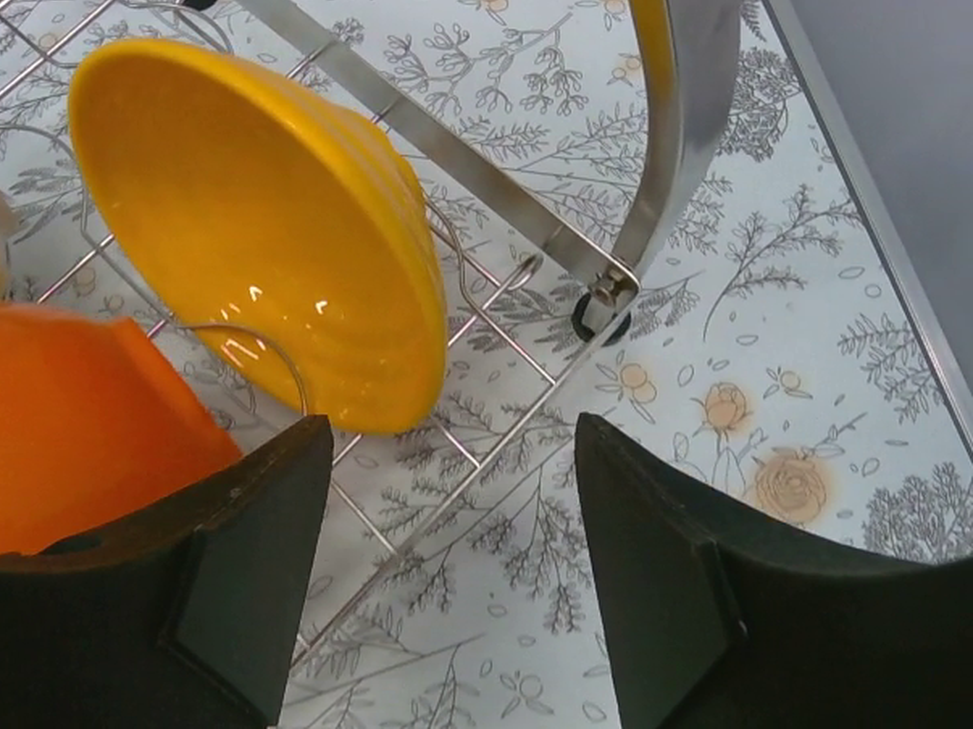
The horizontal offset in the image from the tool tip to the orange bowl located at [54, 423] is 8 cm left.
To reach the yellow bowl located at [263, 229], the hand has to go left.
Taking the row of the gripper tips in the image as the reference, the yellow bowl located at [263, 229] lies above it.
